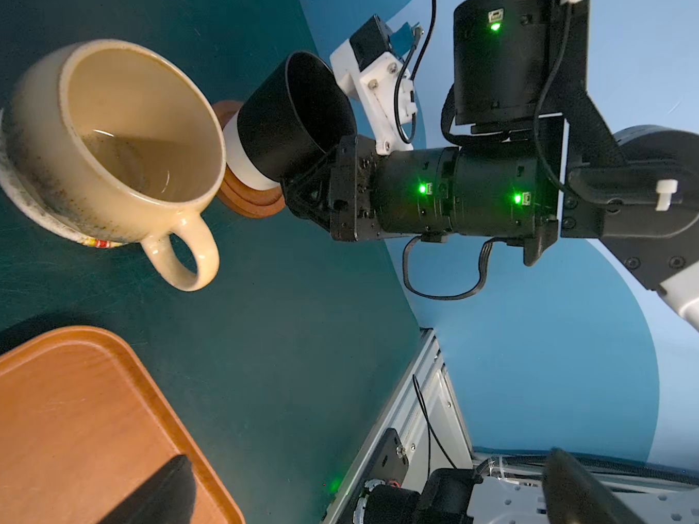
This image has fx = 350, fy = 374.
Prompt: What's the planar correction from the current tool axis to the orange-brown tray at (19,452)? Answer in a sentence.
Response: Move 19.1 centimetres to the left and 8.3 centimetres down.

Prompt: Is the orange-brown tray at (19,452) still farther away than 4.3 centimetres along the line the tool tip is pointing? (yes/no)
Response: Yes

